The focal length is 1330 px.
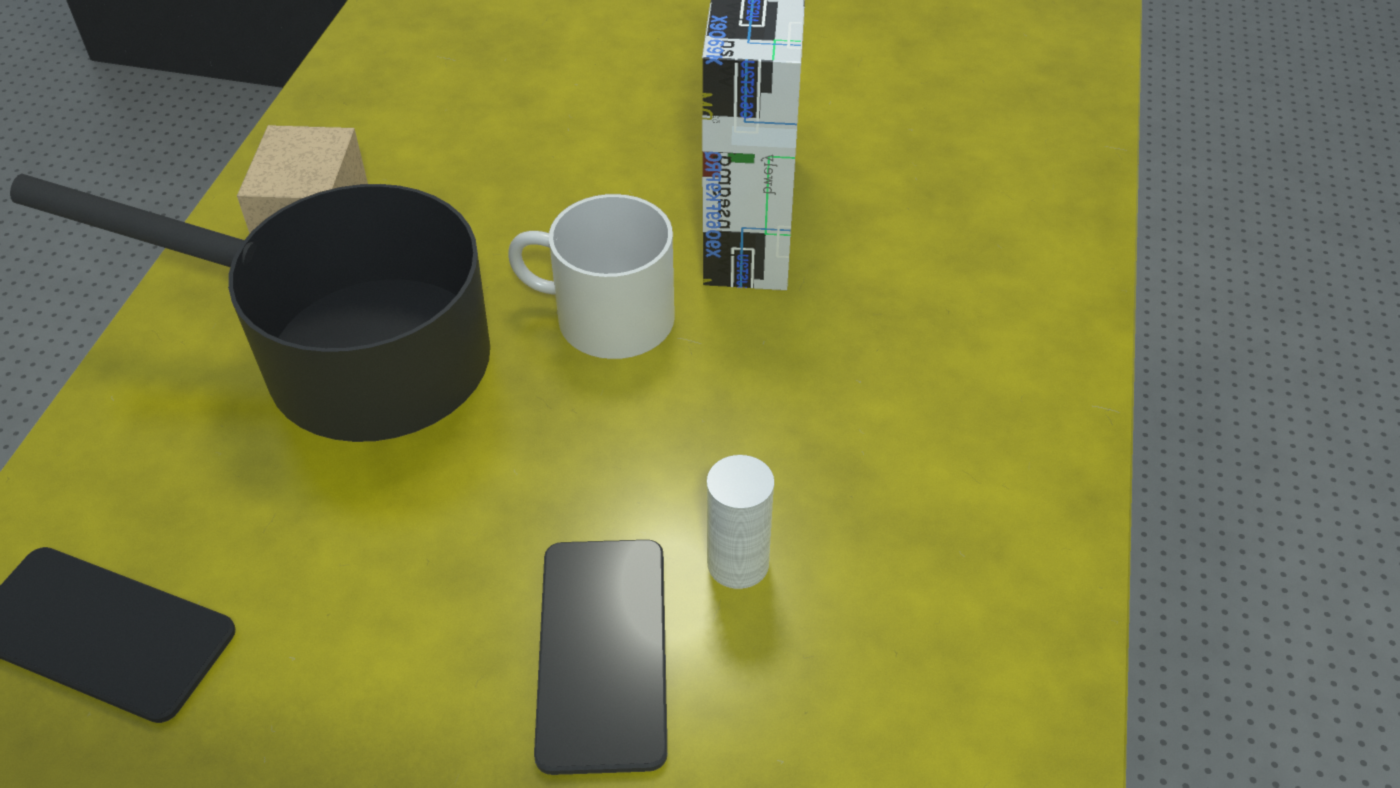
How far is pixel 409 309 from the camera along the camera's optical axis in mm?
1022

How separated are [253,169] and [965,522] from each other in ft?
1.965

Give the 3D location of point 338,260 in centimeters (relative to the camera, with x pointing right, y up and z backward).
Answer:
(-27.6, 10.2, -101.8)

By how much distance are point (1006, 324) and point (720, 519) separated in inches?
12.91

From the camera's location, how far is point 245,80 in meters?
2.333

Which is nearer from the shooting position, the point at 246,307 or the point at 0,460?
the point at 246,307

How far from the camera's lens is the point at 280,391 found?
3.038ft

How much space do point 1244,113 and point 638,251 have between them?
1.625 metres

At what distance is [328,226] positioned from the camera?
0.993 metres

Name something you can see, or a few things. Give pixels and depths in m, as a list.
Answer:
- box [749,140]: 0.934 m
- cylinder [739,520]: 0.802 m

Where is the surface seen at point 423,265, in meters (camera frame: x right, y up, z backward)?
(-0.213, 0.099, -1.027)

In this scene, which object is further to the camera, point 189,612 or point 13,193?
point 13,193

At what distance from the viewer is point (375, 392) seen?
2.960 ft

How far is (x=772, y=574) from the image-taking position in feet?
2.834

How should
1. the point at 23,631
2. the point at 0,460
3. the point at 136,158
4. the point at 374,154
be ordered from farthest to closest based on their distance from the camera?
the point at 136,158
the point at 0,460
the point at 374,154
the point at 23,631

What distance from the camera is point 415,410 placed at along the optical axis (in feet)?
3.050

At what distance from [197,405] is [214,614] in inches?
7.51

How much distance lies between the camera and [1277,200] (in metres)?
2.119
